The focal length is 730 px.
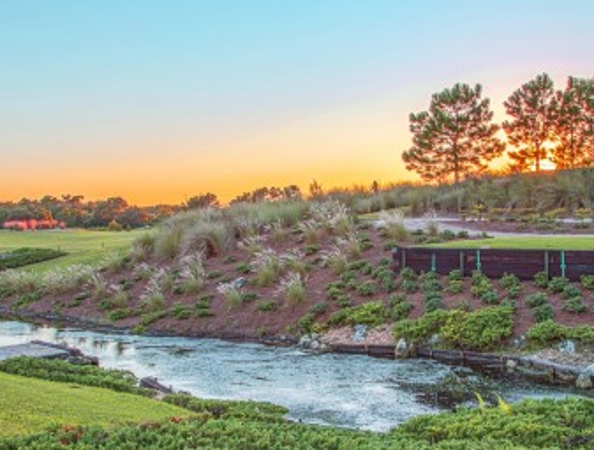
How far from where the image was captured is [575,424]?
29.2ft

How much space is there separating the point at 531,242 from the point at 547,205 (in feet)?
40.9

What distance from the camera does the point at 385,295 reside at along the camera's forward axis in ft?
72.2

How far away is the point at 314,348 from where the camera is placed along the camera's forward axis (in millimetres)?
19989

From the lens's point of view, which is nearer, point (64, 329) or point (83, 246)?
point (64, 329)

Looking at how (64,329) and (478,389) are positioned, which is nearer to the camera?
(478,389)

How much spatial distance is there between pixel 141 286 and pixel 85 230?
36.3 metres

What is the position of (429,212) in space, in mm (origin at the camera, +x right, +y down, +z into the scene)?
(6175, -596, 34096)

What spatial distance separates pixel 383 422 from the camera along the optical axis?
1194 cm

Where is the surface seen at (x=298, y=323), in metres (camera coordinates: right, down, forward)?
(0.05, 2.94, 21.94)

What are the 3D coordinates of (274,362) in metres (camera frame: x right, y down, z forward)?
(-0.57, 3.40, 18.23)

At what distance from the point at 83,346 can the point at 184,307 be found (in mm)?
4247

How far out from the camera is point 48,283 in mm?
31440

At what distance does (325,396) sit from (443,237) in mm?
12525

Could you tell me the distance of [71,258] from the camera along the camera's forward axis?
3905 centimetres

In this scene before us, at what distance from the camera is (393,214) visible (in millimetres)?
29727

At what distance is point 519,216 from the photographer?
30067mm

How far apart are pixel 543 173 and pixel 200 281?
19.7 metres

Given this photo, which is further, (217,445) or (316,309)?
(316,309)

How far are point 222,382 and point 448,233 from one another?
12.6m

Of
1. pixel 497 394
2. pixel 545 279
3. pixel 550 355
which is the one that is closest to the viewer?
pixel 497 394

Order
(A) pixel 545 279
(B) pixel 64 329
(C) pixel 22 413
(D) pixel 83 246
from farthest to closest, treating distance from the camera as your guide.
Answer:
(D) pixel 83 246 > (B) pixel 64 329 > (A) pixel 545 279 > (C) pixel 22 413

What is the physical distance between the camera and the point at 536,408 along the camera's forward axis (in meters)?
9.89
